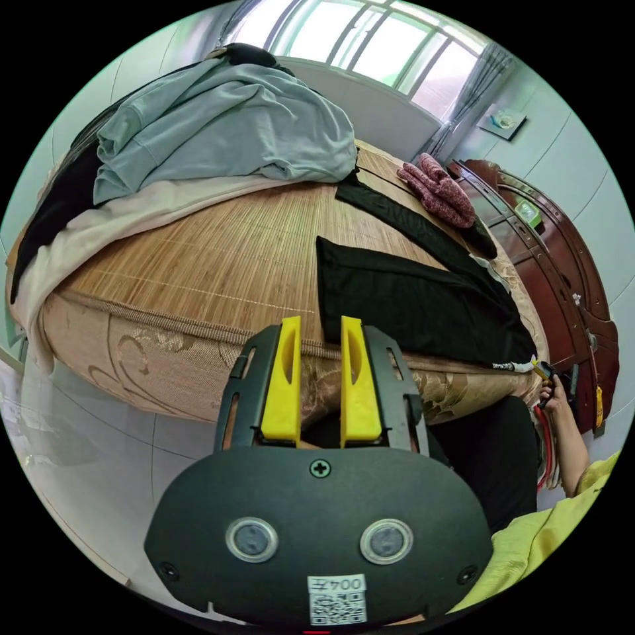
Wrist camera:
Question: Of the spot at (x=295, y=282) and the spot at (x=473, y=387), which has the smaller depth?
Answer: spot at (x=295, y=282)

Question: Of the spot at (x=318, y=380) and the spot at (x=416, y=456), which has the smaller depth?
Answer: spot at (x=416, y=456)

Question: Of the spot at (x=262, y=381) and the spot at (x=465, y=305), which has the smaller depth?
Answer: spot at (x=262, y=381)

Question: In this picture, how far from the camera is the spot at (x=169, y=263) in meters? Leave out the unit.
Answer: 0.179

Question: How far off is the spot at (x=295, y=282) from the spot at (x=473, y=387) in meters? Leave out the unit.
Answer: 0.378

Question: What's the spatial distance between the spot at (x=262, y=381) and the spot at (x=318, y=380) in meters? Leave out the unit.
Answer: 0.123

